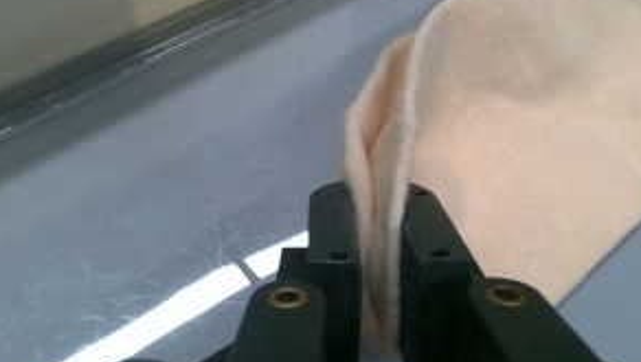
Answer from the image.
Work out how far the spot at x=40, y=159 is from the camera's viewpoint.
122 millimetres
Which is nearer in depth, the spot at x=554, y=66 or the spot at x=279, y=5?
The spot at x=554, y=66
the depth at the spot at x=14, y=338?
100 millimetres
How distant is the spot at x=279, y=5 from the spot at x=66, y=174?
86 millimetres
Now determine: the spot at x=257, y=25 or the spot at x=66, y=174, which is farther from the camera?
The spot at x=257, y=25
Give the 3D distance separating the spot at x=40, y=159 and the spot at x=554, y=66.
137 millimetres
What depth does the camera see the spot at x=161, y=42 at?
142 millimetres
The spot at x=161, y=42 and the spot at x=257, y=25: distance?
31 millimetres
